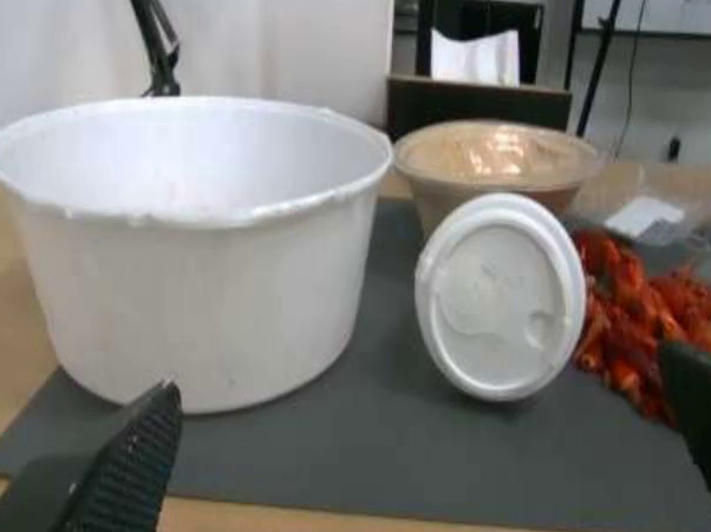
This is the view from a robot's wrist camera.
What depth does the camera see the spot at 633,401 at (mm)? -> 334 mm
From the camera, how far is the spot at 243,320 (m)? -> 0.293 m
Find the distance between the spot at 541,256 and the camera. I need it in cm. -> 30.3 cm
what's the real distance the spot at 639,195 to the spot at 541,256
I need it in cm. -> 46.1 cm
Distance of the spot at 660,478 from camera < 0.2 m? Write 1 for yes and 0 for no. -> 0
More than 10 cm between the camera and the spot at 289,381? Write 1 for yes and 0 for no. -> 1
